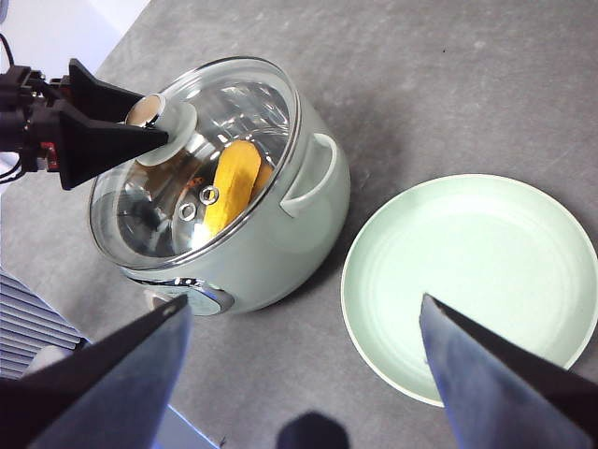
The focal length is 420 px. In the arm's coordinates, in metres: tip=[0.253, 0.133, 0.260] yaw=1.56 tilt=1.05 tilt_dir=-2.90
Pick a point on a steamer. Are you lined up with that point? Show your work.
Steamer: pixel (281, 253)
Spot straight below the gripper: (436, 438)
Error right in the picture: about -0.097 m
Error up in the picture: about 0.140 m
Picture right, in the arm's axes = (cos(yaw), sin(yaw)) = (cos(1.56), sin(1.56)) = (0.011, 1.000)
Picture up, in the arm's axes = (-sin(yaw), cos(yaw)) = (-1.000, 0.011)
Move = error right * picture right + error up * picture up = -0.097 * (0.011, 1.000) + 0.140 * (-1.000, 0.011) = (-0.141, -0.095) m
Target = tip + move = (0.253, 0.133) + (-0.141, -0.095) = (0.112, 0.038) m
Distance to move = sqrt((-0.141)^2 + (-0.095)^2) = 0.170 m
Lined up (within 0.02 m)? 0.170 >= 0.02, so no
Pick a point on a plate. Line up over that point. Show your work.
Plate: pixel (467, 282)
Spot straight below the gripper: (436, 438)
Error right in the picture: about 0.050 m
Error up in the picture: about 0.117 m
Picture right, in the arm's axes = (cos(yaw), sin(yaw)) = (cos(1.56), sin(1.56)) = (0.011, 1.000)
Picture up, in the arm's axes = (-sin(yaw), cos(yaw)) = (-1.000, 0.011)
Move = error right * picture right + error up * picture up = 0.050 * (0.011, 1.000) + 0.117 * (-1.000, 0.011) = (-0.116, 0.051) m
Target = tip + move = (0.253, 0.133) + (-0.116, 0.051) = (0.137, 0.184) m
Distance to move = sqrt((-0.116)^2 + 0.051^2) = 0.127 m
Already lined up (within 0.02 m)? 0.127 >= 0.02, so no
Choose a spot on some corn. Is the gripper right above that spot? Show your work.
Corn: pixel (234, 182)
Spot straight below the gripper: (436, 438)
Error right in the picture: about -0.147 m
Error up in the picture: about 0.230 m
Picture right, in the arm's axes = (cos(yaw), sin(yaw)) = (cos(1.56), sin(1.56)) = (0.011, 1.000)
Picture up, in the arm's axes = (-sin(yaw), cos(yaw)) = (-1.000, 0.011)
Move = error right * picture right + error up * picture up = -0.147 * (0.011, 1.000) + 0.230 * (-1.000, 0.011) = (-0.232, -0.144) m
Target = tip + move = (0.253, 0.133) + (-0.232, -0.144) = (0.021, -0.011) m
Distance to move = sqrt((-0.232)^2 + (-0.144)^2) = 0.273 m
Lined up (within 0.02 m)? 0.273 >= 0.02, so no
